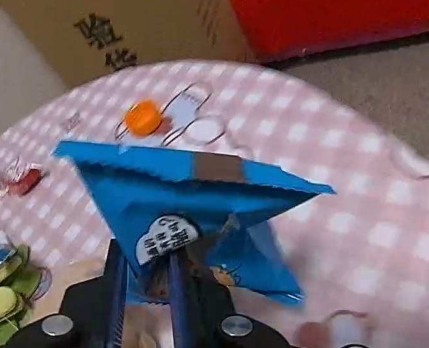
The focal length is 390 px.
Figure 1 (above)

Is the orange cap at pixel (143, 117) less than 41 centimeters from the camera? yes
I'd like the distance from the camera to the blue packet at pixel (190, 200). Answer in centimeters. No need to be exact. 11
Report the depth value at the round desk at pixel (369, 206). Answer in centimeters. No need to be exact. 19
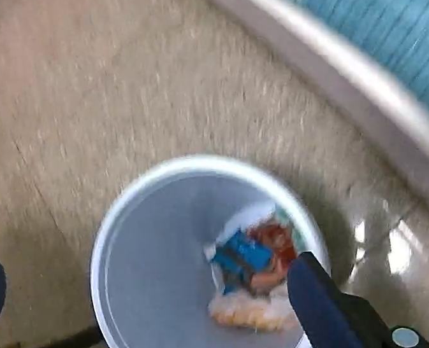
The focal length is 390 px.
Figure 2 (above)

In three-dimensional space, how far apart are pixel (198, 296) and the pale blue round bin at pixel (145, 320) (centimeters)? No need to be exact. 13
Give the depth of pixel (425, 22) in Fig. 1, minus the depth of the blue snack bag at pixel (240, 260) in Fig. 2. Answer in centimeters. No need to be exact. 52
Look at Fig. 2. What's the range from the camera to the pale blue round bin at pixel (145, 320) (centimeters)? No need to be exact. 45
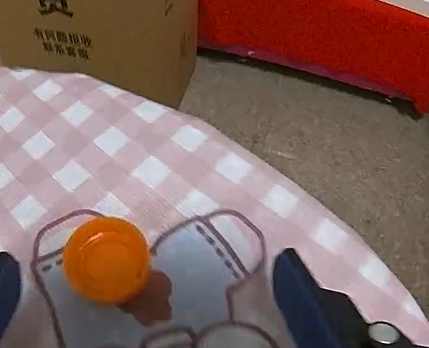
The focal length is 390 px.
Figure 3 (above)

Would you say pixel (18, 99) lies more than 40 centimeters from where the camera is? no
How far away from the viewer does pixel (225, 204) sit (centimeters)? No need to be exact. 16
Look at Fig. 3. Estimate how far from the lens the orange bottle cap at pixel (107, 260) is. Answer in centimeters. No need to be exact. 13
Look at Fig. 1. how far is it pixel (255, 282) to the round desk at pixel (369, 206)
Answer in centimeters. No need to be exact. 8
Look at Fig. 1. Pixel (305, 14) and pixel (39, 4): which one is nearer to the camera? pixel (39, 4)
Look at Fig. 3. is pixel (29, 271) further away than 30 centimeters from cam no
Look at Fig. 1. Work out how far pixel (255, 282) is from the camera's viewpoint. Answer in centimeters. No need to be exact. 15
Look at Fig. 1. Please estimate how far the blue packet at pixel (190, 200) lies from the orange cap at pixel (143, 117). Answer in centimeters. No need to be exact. 21
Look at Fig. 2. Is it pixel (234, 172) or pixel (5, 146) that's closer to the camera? pixel (234, 172)
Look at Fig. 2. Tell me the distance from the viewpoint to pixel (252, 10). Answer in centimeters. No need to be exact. 25
